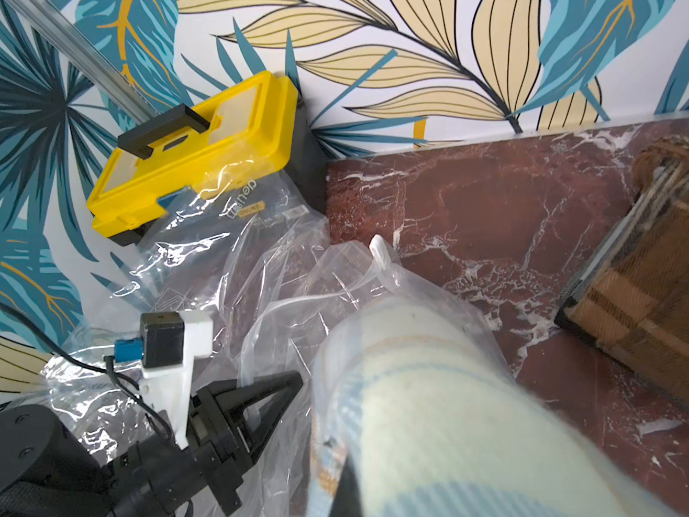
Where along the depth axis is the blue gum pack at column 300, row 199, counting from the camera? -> no blue gum pack in view
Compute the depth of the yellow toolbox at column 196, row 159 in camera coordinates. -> 49.7 cm
